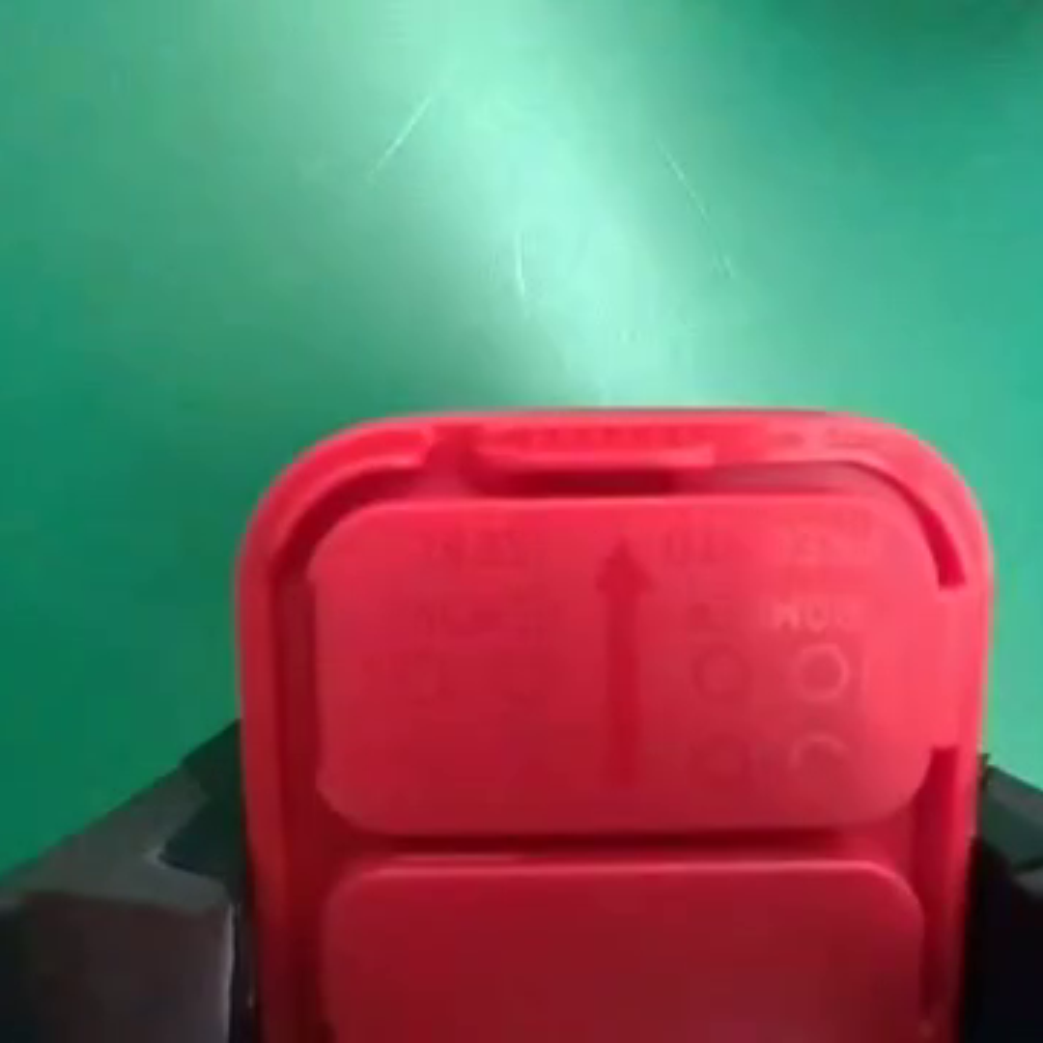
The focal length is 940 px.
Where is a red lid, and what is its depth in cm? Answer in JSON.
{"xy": [618, 621], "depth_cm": 6.3}
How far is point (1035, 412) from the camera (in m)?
0.155
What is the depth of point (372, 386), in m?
0.154
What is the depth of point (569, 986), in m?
0.066
